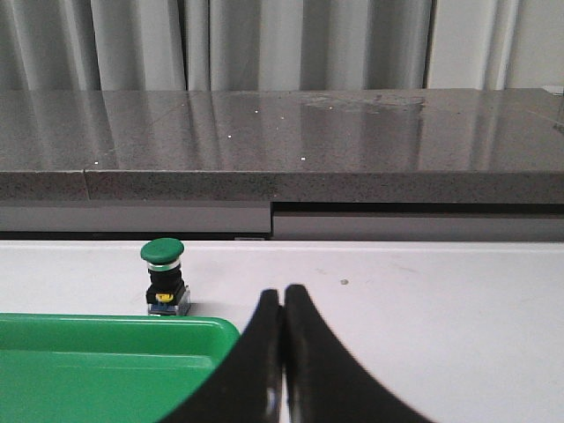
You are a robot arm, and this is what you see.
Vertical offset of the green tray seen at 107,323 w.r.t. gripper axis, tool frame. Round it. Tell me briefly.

It's 16 cm down.

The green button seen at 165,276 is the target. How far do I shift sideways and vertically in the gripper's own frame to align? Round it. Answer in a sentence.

It's 11 cm to the left and 13 cm down in the gripper's frame.

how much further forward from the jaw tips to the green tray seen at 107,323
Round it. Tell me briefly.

Close to 21 cm.

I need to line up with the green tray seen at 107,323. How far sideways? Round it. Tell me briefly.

From here, 15 cm to the left.

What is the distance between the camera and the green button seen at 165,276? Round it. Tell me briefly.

Around 39 cm.

